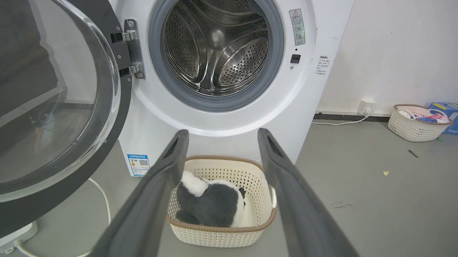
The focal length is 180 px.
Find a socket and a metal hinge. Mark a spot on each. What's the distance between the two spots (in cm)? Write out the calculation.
Socket: pixel (369, 104), depth: about 107.1 cm
Metal hinge: pixel (131, 36), depth: about 40.2 cm
Gap in the image plane: about 112.7 cm
Depth gap = 107.1 - 40.2 = 66.9 cm
Total distance = sqrt(gap in the image plane^2 + depth gap^2) = sqrt(112.7^2 + 66.9^2) = 131.1 cm
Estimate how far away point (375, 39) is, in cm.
90.2
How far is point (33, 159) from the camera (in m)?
0.285
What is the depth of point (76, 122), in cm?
33.9
